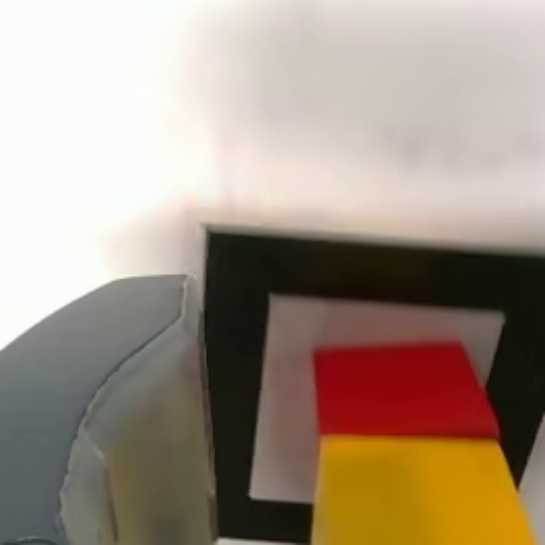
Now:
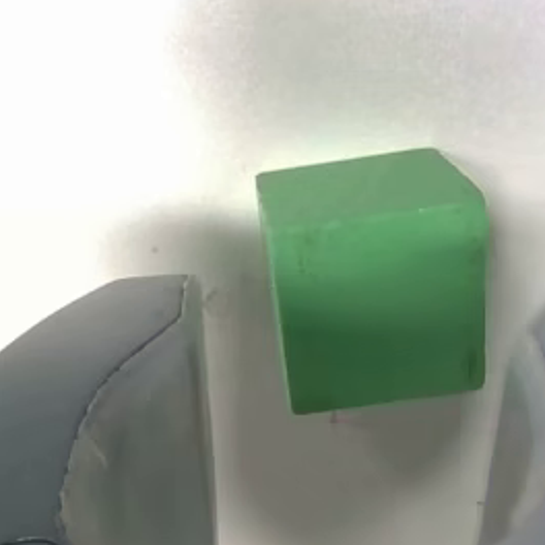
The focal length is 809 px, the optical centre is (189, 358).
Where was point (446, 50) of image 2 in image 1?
out of view
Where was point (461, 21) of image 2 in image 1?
out of view
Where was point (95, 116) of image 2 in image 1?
out of view
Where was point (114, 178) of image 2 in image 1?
out of view
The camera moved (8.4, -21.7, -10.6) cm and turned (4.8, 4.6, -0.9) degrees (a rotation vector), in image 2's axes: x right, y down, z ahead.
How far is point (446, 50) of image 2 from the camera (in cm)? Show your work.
In image 1: out of view, so can't triangulate
Estimated depth ≈ 16.9 cm
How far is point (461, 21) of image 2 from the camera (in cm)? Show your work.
In image 1: out of view, so can't triangulate
Estimated depth ≈ 16.6 cm
